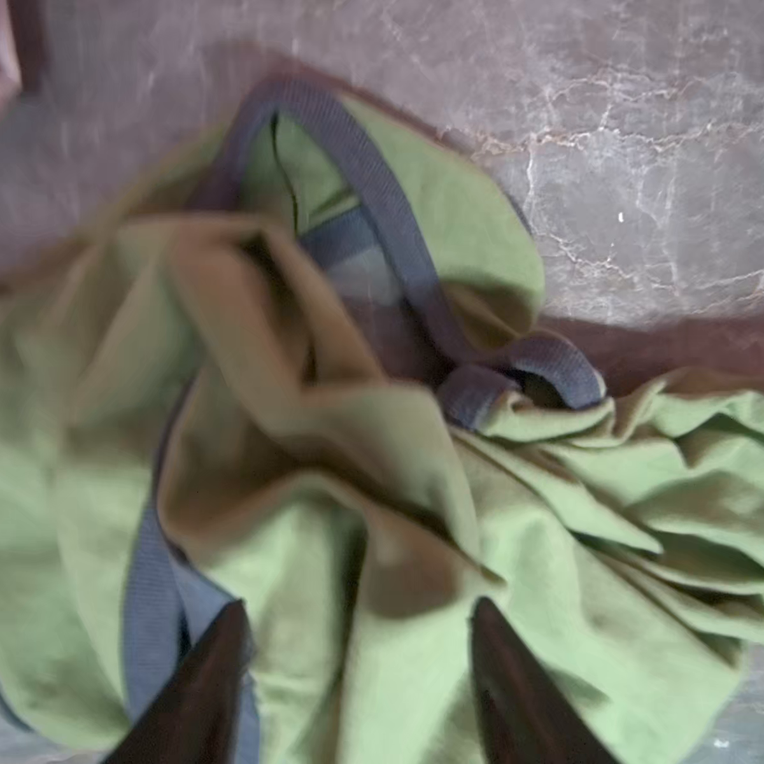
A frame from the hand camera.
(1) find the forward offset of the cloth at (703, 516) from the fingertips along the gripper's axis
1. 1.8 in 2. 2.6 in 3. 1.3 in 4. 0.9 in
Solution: 2.
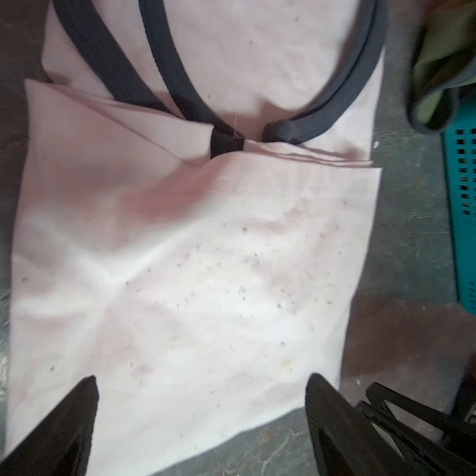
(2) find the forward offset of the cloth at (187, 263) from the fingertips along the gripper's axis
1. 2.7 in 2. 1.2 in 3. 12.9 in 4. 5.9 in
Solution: 1.
